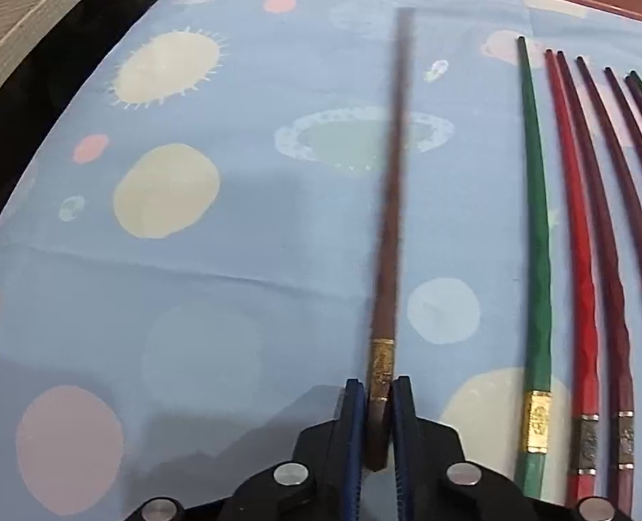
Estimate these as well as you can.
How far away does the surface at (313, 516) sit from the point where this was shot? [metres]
0.068
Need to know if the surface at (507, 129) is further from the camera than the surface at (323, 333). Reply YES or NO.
YES
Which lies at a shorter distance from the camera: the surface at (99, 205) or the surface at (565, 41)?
surface at (99, 205)
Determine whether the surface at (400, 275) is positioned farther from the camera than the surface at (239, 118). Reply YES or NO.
NO
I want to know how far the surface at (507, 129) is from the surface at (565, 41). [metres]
0.106
